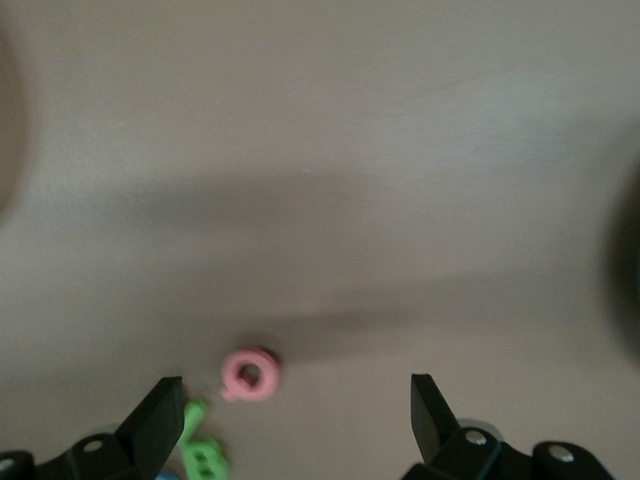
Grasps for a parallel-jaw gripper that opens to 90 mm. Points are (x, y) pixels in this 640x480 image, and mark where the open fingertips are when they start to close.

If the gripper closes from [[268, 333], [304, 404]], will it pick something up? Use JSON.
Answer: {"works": false, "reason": "slips"}

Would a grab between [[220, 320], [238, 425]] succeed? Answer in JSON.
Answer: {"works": false, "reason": "slips"}

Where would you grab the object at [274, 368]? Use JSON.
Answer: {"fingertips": [[211, 354], [293, 388]]}

